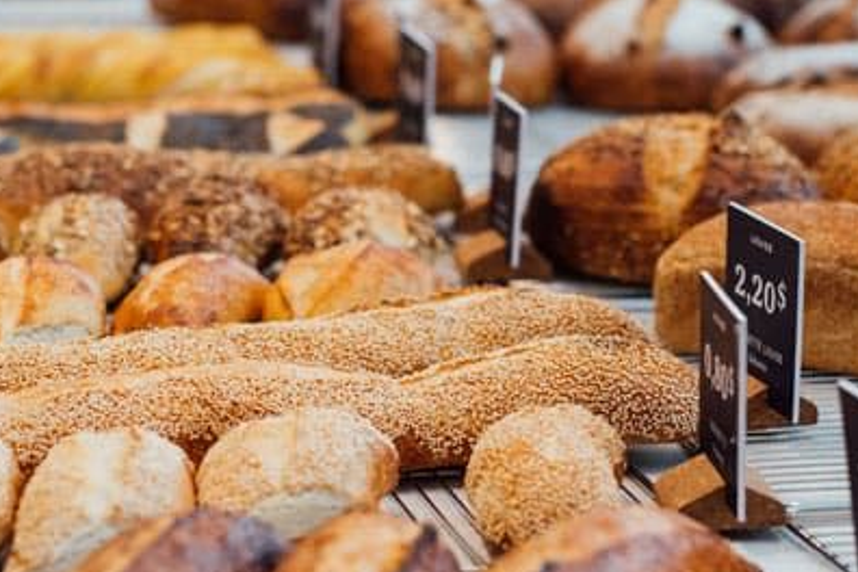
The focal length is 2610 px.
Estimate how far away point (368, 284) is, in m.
1.84
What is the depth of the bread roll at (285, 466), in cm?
138.4
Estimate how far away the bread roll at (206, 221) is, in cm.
199.5
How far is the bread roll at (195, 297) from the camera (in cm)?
181.2
